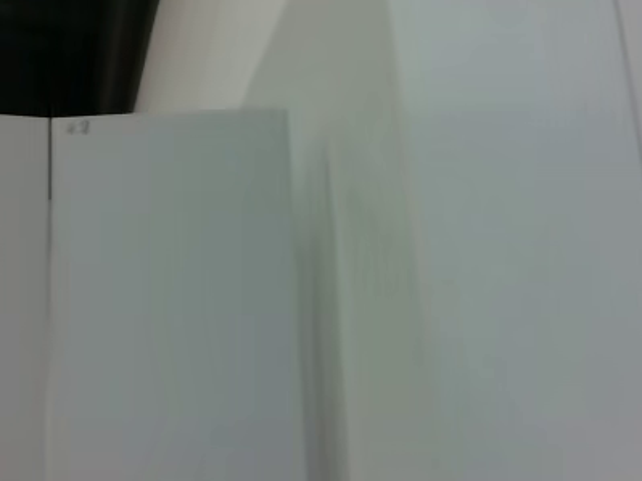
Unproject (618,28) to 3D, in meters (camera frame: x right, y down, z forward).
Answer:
(0.173, -0.123, 0.573)

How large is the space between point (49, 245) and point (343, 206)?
0.374m

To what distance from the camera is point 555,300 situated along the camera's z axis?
0.624m

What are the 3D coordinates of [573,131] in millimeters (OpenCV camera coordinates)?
(157, -68, 609)

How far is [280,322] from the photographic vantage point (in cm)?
113.8

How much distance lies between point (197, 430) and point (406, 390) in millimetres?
340

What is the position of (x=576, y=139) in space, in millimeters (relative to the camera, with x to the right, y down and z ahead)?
(159, -63, 607)

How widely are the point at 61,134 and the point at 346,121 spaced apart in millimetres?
397

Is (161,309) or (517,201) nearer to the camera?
(517,201)

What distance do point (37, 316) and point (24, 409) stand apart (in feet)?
0.353

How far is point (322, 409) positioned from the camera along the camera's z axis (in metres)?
1.062

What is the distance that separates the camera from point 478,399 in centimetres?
71.5

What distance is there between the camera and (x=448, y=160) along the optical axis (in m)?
0.758

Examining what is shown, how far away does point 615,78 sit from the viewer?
0.573m

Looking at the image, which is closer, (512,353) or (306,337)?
(512,353)

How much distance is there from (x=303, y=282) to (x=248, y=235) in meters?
0.094

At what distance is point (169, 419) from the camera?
42.93 inches

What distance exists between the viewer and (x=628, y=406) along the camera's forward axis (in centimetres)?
55.8

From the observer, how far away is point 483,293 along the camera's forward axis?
709mm

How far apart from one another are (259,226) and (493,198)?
523mm

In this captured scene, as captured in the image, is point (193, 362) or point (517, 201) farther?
point (193, 362)
